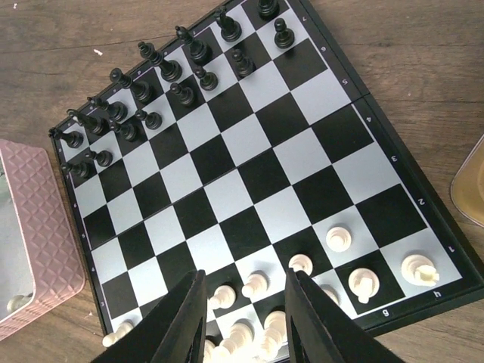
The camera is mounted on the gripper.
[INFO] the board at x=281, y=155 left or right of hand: right
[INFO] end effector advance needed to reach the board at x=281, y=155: 14 centimetres
